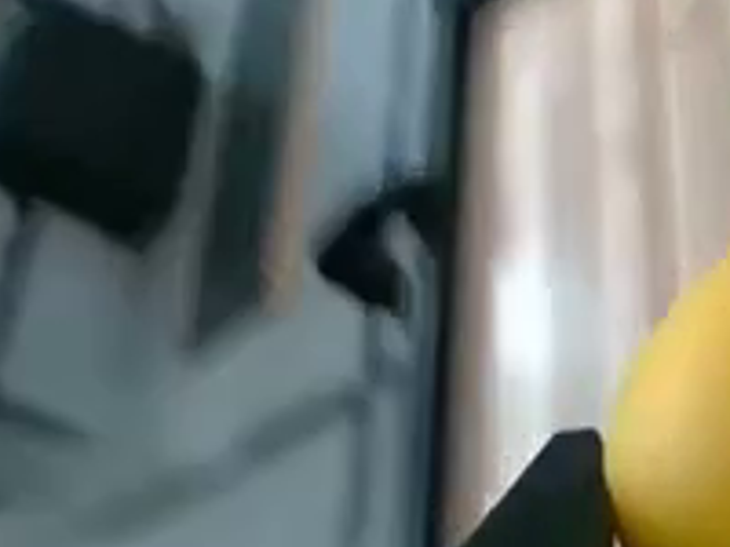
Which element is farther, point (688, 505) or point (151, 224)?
point (151, 224)

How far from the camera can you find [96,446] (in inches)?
137.22

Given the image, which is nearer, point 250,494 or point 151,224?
point 250,494

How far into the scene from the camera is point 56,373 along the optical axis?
3.938m

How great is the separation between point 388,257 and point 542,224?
0.113 meters

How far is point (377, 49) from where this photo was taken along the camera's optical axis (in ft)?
10.029

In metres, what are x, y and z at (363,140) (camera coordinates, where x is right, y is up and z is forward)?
(0.006, 0.324, 2.924)

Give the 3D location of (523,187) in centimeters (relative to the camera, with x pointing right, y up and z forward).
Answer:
(8.3, 4.4, 60.6)

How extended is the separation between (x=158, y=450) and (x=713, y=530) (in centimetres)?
313.8

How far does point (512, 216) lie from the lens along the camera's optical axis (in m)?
0.602

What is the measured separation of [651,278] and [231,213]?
9.687ft

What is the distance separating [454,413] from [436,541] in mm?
66

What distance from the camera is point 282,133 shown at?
3.346 m

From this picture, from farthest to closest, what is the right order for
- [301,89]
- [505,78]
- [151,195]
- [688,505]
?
[151,195]
[301,89]
[505,78]
[688,505]

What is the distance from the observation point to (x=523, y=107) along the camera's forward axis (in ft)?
2.094

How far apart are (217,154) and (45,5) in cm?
71.9

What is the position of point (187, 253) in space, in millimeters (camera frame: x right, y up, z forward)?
(-493, 57, 3545)

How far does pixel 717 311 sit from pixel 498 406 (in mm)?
471

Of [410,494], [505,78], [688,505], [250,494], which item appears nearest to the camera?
[688,505]

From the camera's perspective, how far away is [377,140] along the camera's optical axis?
112.21 inches

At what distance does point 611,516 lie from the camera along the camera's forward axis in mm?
85

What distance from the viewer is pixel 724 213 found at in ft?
1.558

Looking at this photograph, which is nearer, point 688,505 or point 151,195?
point 688,505
